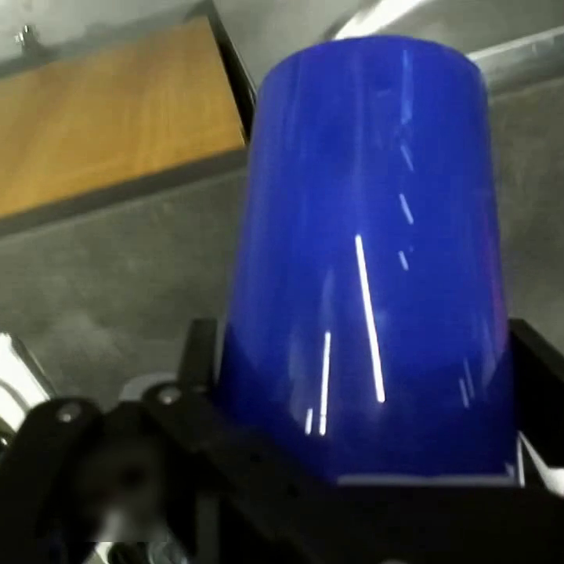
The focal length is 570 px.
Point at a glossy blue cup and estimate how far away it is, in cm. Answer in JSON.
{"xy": [366, 359], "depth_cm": 12.3}
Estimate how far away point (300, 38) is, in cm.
46.4
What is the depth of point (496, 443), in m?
0.122
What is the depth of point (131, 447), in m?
0.111
